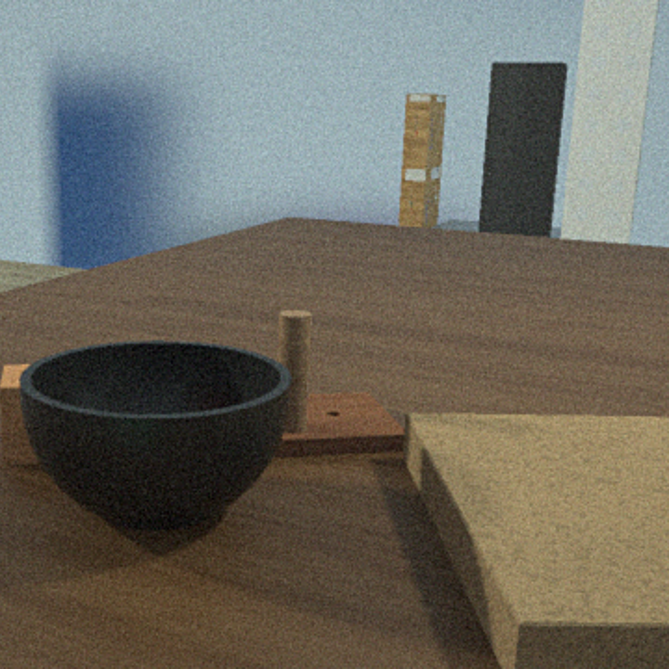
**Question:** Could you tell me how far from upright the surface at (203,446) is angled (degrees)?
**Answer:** 5°

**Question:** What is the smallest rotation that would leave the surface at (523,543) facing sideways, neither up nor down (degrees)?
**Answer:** 90°

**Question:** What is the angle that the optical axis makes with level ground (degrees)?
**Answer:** 14°

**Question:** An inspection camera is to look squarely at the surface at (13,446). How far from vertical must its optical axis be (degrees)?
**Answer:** 90°

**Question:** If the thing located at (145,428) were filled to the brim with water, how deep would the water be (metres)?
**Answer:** 0.051 m

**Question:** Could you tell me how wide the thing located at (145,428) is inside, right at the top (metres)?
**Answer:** 0.096 m

